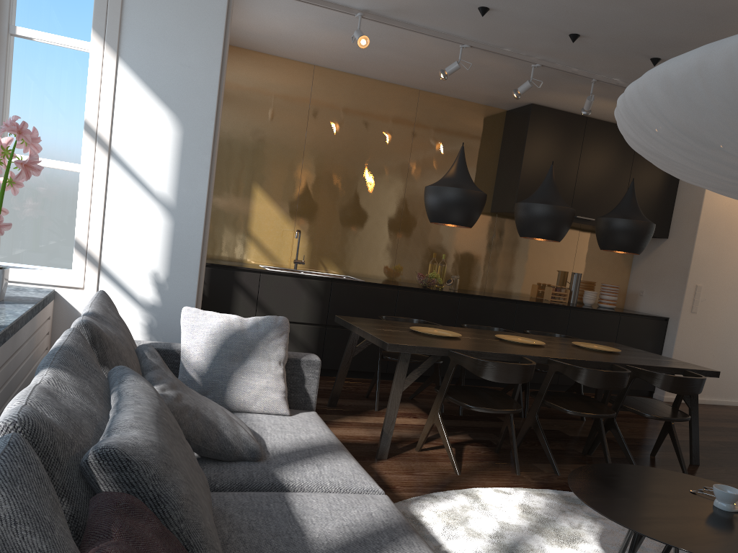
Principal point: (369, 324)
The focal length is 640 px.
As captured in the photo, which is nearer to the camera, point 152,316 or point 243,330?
point 243,330

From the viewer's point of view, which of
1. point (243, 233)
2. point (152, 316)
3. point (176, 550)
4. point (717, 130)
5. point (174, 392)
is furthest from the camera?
point (243, 233)

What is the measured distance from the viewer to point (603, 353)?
14.8ft

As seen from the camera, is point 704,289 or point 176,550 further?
point 704,289

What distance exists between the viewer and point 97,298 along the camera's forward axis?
2.39 metres

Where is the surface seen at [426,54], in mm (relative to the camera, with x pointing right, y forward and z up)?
(462, 5140, 2180)

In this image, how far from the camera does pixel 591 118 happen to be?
6.41 meters

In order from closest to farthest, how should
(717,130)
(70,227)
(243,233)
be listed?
(717,130), (243,233), (70,227)

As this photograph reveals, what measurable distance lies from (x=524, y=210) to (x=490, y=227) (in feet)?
8.10

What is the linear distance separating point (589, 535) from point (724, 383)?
16.5 feet

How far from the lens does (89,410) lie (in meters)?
1.26

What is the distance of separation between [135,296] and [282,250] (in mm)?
3119

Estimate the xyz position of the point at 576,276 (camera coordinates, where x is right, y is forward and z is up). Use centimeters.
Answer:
(229, 702, 52)

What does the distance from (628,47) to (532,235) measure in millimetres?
1459

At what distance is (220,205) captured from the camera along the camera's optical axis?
19.2 ft

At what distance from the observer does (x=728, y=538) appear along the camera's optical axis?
194 centimetres

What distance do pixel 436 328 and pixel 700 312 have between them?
3824 mm

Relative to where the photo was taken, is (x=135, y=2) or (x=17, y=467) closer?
(x=17, y=467)

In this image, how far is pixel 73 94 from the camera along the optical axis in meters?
18.8

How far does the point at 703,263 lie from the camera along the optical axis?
6699mm

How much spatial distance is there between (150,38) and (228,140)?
2925mm

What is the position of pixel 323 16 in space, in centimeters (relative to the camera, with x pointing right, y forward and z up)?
(-33, 459, 222)

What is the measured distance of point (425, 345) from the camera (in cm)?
371
